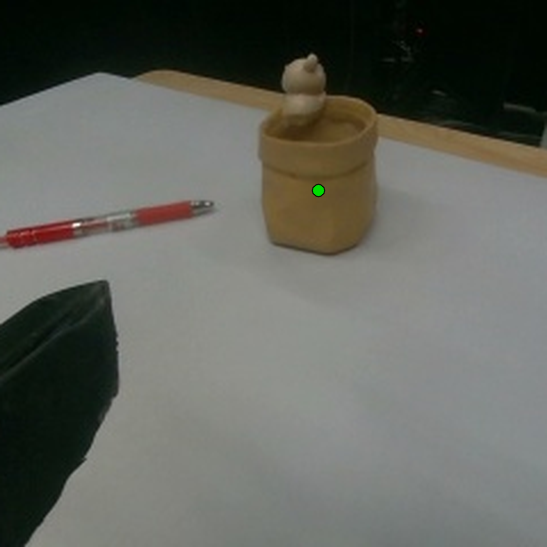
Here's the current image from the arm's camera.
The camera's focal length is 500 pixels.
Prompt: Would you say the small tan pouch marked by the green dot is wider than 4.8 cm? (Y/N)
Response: Y

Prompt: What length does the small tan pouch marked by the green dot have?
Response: 11.9 cm

